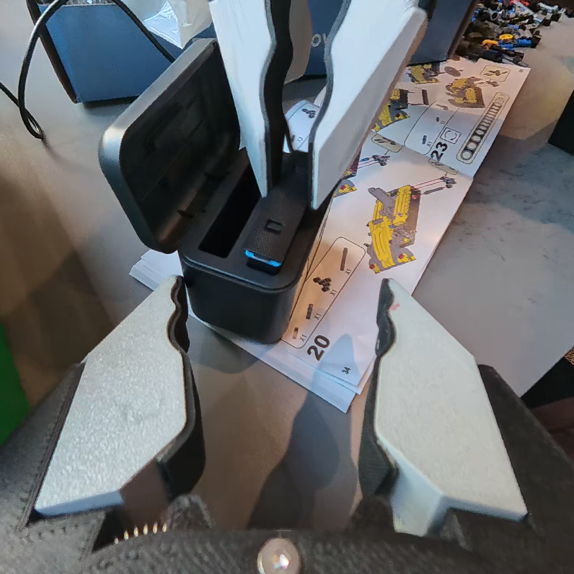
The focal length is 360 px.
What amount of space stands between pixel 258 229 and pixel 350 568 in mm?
107

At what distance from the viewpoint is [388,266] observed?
20.2 centimetres

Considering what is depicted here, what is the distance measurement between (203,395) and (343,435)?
64 millimetres

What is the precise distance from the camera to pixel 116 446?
0.07m

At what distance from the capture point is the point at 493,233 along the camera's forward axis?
229 mm

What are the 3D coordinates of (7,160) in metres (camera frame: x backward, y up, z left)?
(-0.219, 0.074, 0.167)

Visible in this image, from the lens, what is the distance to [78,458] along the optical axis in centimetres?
6.5

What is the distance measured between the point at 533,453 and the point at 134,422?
3.10 inches

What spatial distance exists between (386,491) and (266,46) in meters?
0.13

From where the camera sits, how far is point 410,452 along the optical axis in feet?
0.22

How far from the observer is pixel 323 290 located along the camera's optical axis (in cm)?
18.9

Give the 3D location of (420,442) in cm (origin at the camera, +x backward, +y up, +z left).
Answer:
(-6.8, -3.1, -2.6)

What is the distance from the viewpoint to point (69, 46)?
0.732 ft

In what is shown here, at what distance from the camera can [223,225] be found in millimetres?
149

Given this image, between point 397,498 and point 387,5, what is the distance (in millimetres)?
124

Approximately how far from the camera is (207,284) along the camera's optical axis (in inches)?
5.35

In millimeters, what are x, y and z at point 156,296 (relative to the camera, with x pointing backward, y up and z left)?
(-115, -4, 42)
